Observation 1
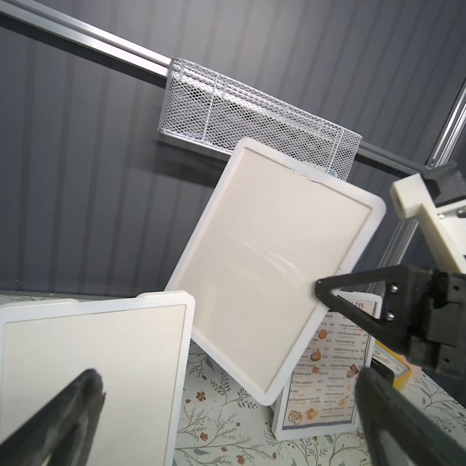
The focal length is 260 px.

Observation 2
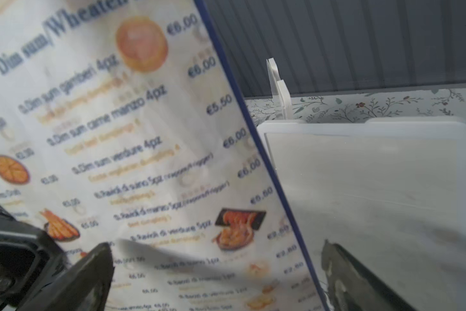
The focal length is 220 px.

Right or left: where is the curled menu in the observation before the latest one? right
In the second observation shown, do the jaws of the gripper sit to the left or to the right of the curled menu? right
